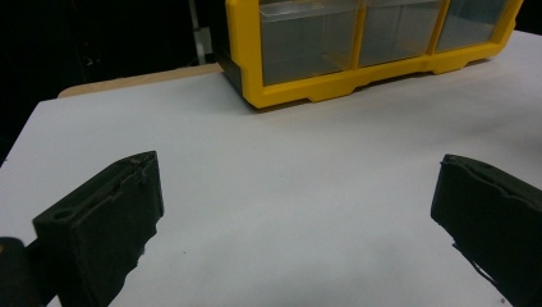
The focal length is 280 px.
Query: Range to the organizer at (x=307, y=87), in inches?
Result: about 12 inches
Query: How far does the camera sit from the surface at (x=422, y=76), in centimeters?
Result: about 37 centimeters
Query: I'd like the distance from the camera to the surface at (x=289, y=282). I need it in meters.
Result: about 0.15 meters
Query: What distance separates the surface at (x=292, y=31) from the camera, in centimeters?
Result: about 27 centimeters
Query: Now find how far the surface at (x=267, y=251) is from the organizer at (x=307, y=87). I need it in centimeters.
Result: about 19 centimeters
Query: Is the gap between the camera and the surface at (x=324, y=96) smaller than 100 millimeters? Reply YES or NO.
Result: NO
